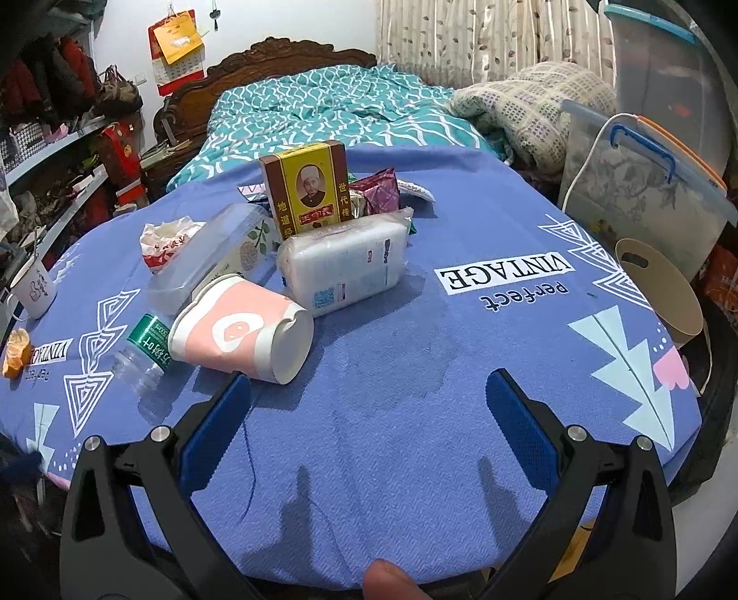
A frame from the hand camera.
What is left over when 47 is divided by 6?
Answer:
A remainder of 5.
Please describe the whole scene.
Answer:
A table with a blue patterned cloth holds a cluster of items, including a tipped paper cup, a plastic-wrapped white pack, a clear container and a yellow and brown box with a portrait on it. Behind it is a bed with teal and white bedding and a carved wooden headboard. There are cluttered shelves on the left and clear plastic storage bins on the right.
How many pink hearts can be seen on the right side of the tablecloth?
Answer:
There is one pink heart on the right side of the tablecloth.
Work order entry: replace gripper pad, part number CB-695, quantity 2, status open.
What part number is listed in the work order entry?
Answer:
The part number listed is CB-695.
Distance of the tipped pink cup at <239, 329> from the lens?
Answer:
about 16.7 cm
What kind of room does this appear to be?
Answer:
It appears to be a bedroom, with a bed against the far wall.
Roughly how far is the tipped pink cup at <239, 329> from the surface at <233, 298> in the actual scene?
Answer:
about 3.1 cm
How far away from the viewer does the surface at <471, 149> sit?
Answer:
about 49.8 cm
